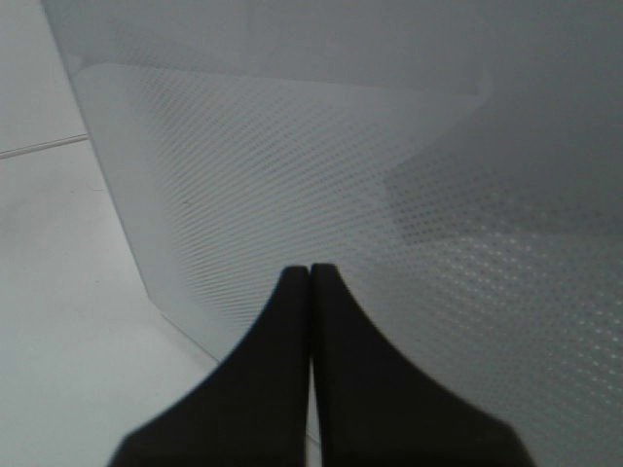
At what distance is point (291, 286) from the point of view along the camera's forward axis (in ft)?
0.345

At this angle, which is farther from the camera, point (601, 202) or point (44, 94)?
point (44, 94)

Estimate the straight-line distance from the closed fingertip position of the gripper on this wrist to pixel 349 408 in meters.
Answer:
0.058

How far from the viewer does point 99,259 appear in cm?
35.9

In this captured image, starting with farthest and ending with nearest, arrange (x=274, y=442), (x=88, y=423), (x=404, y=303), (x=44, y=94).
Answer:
(x=44, y=94) > (x=88, y=423) > (x=404, y=303) > (x=274, y=442)

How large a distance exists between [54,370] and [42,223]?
0.141 m

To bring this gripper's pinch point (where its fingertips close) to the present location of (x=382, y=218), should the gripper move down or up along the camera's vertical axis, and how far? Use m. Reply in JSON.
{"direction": "up", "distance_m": 0.030}

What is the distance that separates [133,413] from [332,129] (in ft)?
0.742

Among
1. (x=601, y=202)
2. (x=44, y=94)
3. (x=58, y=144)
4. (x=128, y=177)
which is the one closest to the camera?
(x=601, y=202)

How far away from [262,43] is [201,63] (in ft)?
0.097

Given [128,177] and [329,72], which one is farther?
[128,177]

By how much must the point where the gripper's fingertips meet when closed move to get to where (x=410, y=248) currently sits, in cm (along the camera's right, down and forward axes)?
(2.7, -2.2, 1.0)

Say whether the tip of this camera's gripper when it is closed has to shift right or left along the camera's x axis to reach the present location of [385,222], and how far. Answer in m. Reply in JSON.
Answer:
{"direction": "right", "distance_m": 0.021}

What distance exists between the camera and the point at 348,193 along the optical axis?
0.135 meters

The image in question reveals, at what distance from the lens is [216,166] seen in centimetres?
17.3

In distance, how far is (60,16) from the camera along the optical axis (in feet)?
0.616

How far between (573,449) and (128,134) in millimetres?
193

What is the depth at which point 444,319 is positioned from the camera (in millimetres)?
137

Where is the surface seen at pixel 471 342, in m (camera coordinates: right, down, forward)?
(0.045, 0.036, 0.135)

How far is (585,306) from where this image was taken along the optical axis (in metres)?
0.105

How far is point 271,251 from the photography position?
0.178 meters

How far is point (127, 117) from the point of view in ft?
0.652

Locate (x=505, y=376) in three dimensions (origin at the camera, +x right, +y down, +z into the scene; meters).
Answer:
(0.054, 0.045, 0.132)

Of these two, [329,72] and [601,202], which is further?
[329,72]

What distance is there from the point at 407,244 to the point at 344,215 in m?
0.021

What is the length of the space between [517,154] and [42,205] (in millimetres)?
403

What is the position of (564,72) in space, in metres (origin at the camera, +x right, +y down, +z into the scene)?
(0.044, -0.024, 0.084)
